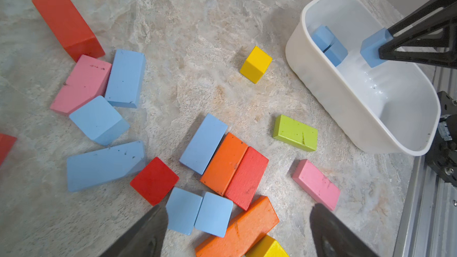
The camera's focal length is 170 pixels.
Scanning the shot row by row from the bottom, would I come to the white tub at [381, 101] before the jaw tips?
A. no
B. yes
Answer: A.
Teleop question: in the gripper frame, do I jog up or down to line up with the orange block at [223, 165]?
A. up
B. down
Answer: B.
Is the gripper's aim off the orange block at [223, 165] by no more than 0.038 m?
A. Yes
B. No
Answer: B.
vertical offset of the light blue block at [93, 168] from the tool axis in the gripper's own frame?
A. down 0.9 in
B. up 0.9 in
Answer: A.
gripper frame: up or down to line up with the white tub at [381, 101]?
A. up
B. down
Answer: B.
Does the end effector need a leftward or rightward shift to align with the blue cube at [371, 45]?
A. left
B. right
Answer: B.
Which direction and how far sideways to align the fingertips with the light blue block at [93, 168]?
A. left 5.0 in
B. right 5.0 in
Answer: A.
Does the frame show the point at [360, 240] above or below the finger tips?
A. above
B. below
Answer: B.
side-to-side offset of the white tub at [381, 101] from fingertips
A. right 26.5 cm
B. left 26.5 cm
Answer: A.
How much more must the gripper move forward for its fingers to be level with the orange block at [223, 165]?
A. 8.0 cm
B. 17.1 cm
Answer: A.
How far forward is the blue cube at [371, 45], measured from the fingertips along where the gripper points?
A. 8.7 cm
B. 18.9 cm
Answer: B.
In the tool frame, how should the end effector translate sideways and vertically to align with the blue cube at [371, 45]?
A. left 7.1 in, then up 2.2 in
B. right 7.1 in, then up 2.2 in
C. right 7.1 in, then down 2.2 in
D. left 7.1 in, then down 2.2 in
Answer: B.
